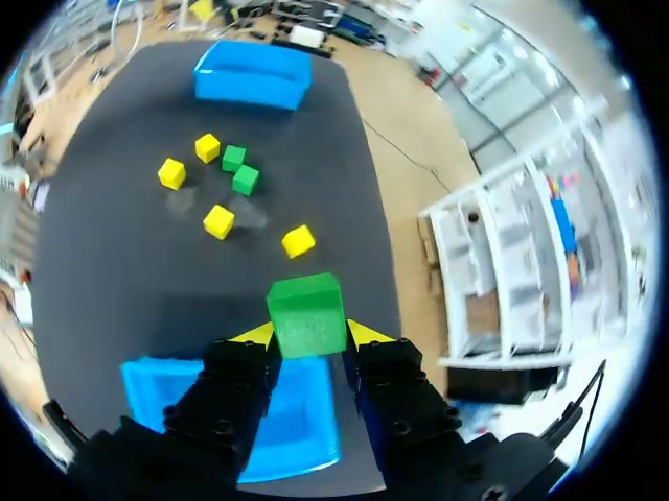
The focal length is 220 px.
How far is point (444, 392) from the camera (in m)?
1.166
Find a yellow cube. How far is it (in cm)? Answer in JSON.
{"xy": [220, 221], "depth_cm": 26.0}
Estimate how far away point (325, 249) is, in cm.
33.6
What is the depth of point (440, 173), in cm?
183.3
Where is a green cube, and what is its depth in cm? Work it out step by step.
Location: (305, 305)
Endpoints: (273, 322), (343, 310)
Size in the image = sqrt((343 - 273)^2 + (322 - 310)^2) = 71 px
Physical size: about 3.8 cm
Depth = focal length * physical size / size in the image = 220 * 3.8 / 71 = 11.8 cm
